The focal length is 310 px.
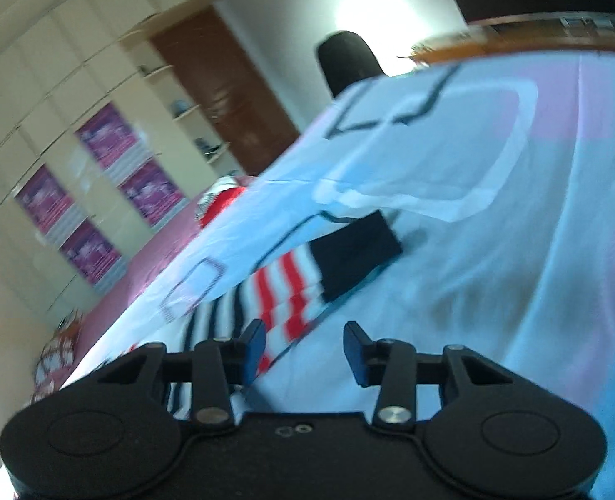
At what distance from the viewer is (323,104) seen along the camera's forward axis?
2996 mm

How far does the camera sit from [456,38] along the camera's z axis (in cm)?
133.3

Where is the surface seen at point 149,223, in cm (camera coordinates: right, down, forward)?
(-136.8, -23.0, 244.5)

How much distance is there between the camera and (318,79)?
9.000ft

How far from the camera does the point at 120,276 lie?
7.751ft

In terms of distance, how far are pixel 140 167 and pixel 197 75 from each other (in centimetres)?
122.3

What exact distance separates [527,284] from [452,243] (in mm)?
69

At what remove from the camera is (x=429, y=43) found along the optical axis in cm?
150.3

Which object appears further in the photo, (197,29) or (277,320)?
(197,29)

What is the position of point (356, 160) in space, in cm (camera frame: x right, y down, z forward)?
(6.4, -11.8, 39.3)

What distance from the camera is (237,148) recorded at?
3180 mm

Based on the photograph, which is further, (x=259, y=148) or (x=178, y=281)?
(x=259, y=148)

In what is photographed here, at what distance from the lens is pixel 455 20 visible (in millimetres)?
1398

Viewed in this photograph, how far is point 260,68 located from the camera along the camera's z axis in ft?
10.123

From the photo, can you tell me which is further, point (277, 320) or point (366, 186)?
point (366, 186)

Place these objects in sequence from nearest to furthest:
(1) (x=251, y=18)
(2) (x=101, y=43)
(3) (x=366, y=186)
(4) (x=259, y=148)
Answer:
1. (3) (x=366, y=186)
2. (2) (x=101, y=43)
3. (1) (x=251, y=18)
4. (4) (x=259, y=148)

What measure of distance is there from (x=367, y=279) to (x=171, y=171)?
2636 millimetres

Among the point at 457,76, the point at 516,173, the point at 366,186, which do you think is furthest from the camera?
the point at 457,76

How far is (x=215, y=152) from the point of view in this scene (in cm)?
286.9

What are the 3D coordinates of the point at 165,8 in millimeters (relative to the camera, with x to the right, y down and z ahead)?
(-1280, -2194, 1945)

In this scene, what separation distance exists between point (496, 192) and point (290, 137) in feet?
11.589

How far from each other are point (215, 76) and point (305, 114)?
3.679 ft

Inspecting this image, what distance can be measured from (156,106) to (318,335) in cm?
272.9
